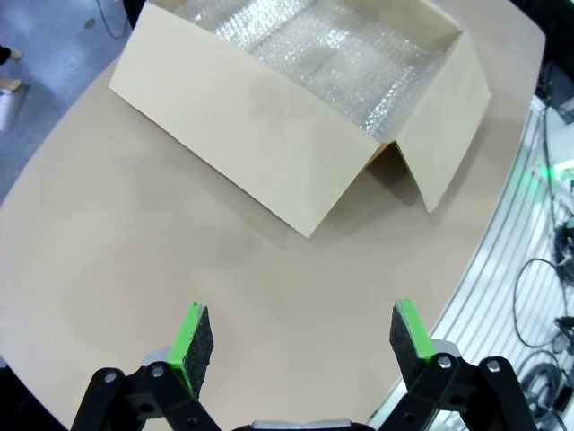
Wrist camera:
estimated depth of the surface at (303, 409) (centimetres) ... 35.6
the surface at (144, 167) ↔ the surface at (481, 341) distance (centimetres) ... 65.3
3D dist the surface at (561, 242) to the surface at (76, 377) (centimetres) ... 99.1
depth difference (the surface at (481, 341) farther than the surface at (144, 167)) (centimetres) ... 14.1
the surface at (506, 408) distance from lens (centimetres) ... 6.6
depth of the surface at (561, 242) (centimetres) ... 58.6
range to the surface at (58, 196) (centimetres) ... 36.7
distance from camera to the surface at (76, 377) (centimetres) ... 33.0
